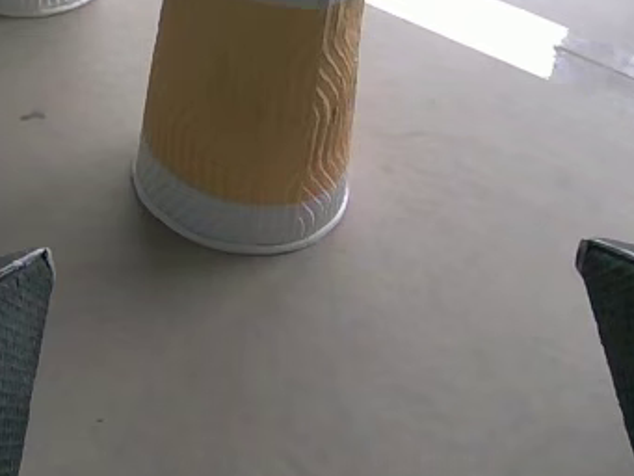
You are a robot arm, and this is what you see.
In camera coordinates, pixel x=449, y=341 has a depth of 21 centimeters.
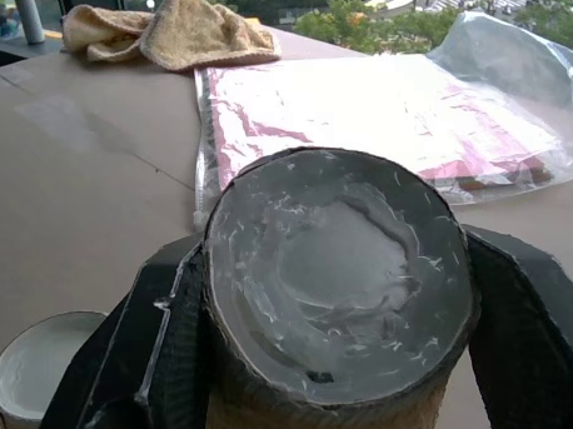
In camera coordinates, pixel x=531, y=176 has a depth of 38 centimeters.
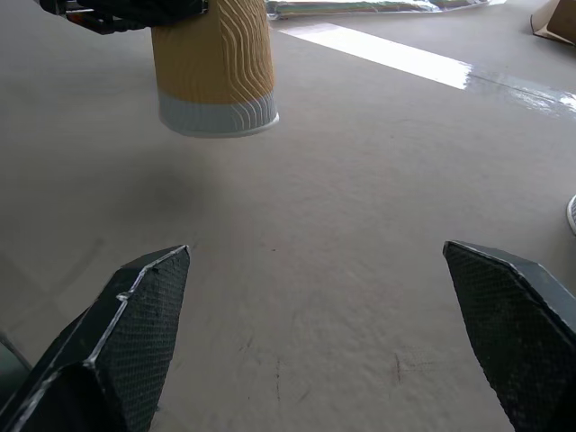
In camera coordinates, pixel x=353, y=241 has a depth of 19 centimeters.
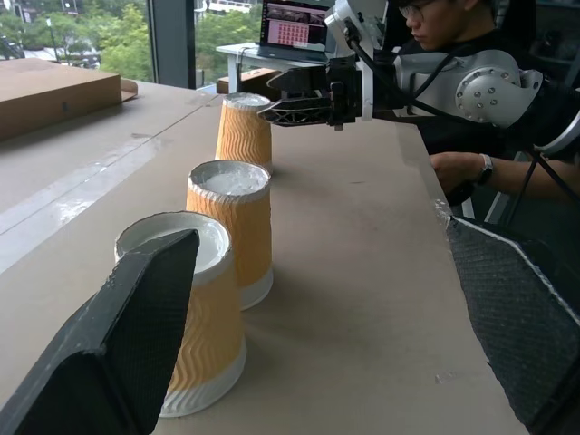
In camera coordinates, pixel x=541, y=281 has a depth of 6 centimeters.
